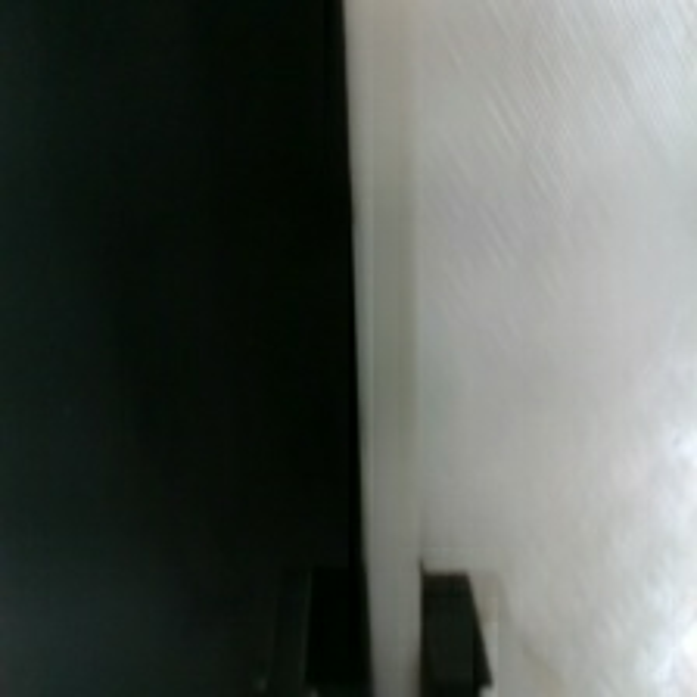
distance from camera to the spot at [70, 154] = 0.08 m.
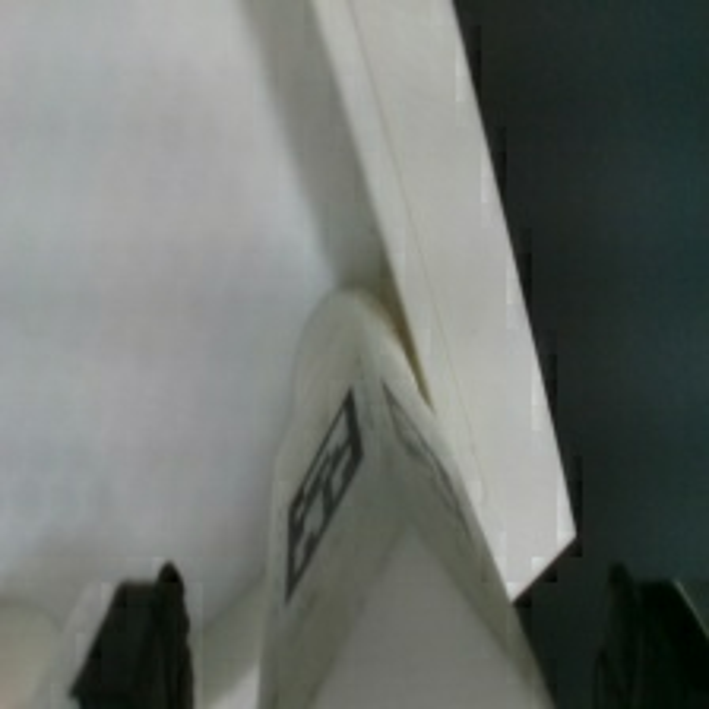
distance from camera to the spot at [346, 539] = 0.08 m.
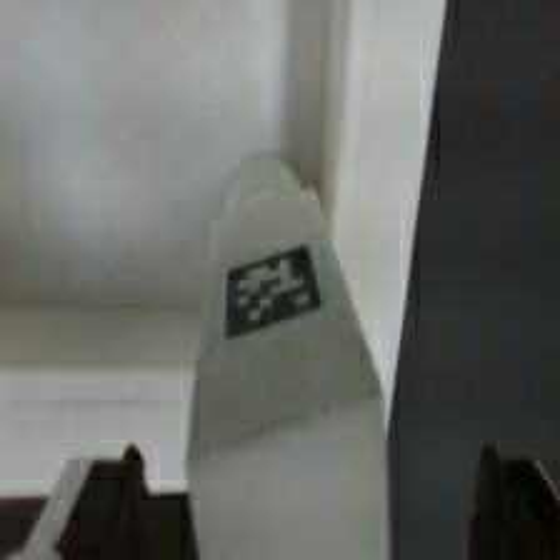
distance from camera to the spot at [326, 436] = 0.07 m.
